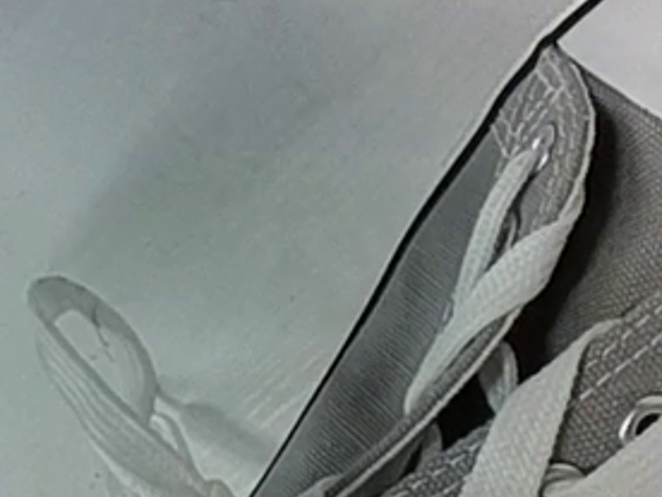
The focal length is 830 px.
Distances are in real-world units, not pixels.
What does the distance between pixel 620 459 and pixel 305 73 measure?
5.65 inches

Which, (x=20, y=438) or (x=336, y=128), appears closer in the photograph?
(x=336, y=128)

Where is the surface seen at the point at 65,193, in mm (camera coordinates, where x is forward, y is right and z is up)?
(256, -85, 18)

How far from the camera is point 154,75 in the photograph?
9.73 inches

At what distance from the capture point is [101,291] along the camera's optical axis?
0.238 meters

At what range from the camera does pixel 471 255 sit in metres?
0.135

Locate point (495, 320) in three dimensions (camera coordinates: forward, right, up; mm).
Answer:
(124, 25, -11)

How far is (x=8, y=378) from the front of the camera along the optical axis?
25.2 centimetres

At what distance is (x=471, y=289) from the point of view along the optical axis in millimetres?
130

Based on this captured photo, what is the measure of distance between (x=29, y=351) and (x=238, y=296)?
0.083 m

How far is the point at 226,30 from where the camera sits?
0.235 metres

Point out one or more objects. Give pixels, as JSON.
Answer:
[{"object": "lace", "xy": [92, 356]}]

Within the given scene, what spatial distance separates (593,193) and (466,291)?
26 mm

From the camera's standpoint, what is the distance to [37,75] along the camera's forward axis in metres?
0.280

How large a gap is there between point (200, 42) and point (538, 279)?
0.503 feet

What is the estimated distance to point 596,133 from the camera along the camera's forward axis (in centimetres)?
12.5

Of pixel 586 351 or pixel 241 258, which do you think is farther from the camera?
pixel 241 258
